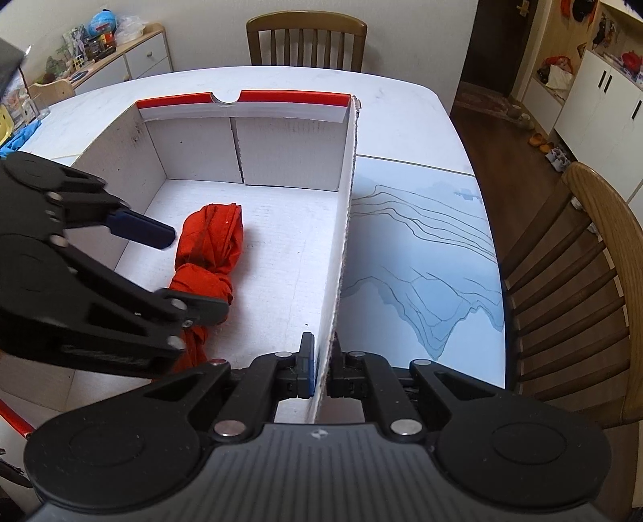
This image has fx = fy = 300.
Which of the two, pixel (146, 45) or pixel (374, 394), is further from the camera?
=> Pixel (146, 45).
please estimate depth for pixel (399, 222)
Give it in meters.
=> 0.252 m.
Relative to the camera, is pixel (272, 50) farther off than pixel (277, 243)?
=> Yes.
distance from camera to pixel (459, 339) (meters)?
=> 0.196 m.
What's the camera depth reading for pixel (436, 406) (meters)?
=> 0.067 m.
